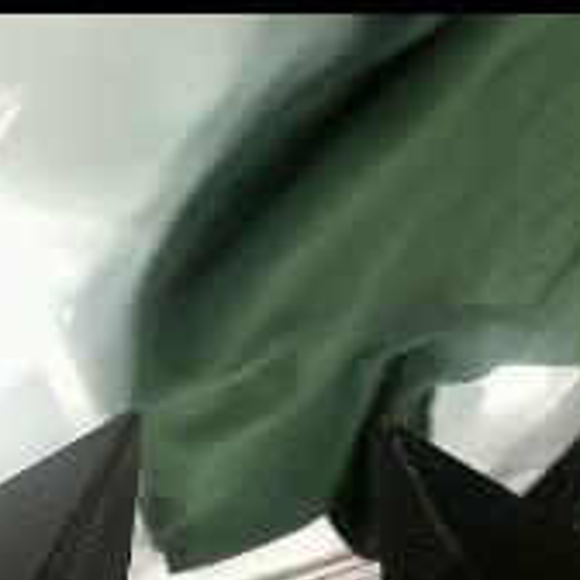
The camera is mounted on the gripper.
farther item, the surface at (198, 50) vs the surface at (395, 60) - the surface at (395, 60)
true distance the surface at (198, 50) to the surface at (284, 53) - 3.1 cm
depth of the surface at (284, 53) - 22.8 cm
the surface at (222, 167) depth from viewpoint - 23.7 cm
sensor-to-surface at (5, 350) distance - 22.2 cm
